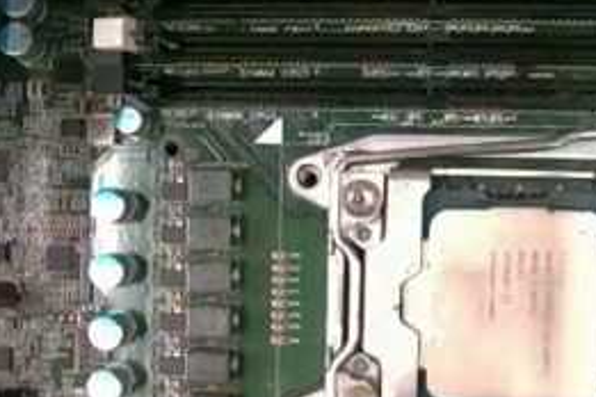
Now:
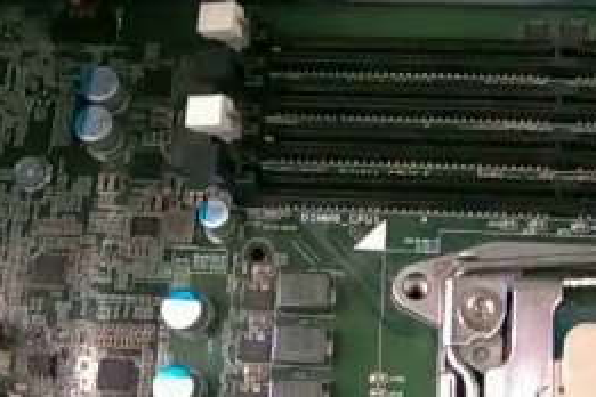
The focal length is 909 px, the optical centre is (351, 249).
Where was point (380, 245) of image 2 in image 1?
[277, 139]
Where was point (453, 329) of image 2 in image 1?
[338, 215]
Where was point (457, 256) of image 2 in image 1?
[343, 149]
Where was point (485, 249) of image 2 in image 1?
[367, 142]
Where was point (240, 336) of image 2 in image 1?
[162, 222]
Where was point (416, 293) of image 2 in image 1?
[309, 180]
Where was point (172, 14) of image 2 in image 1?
out of view
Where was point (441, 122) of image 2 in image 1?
[329, 22]
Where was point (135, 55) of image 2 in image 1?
out of view
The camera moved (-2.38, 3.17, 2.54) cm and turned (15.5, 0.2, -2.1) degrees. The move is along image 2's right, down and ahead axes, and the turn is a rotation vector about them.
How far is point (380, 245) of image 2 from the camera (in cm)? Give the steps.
Same point in image 1: (277, 139)
Lens distortion: small
With the camera's turn undone = (277, 139) rotated by (-15.5, -0.2, 2.1) degrees = (273, 384)
Parallax in y = 384 − 245 = 139 px
Pixels from centre = 384 − 249 = 135 px
Depth = (focal length × move down − pixels from centre × move ahead) / parallax = (909 × 3.17 − 135 × 2.54) / 139 = (2881.53 − 342.9) / 139 = 2538.63 / 139 = 18.3 cm
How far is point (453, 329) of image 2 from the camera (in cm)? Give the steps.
Same point in image 1: (338, 215)
Lens distortion: small
With the camera's turn undone = (338, 215) rotated by (-15.5, -0.2, 2.1) degrees = (331, 464)
Parallax in y = 464 − 329 = 135 px
Pixels from centre = 464 − 249 = 215 px
Depth = (focal length × move down − pixels from centre × move ahead) / parallax = (909 × 3.17 − 215 × 2.54) / 135 = (2881.53 − 546.1) / 135 = 2335.43 / 135 = 17.3 cm
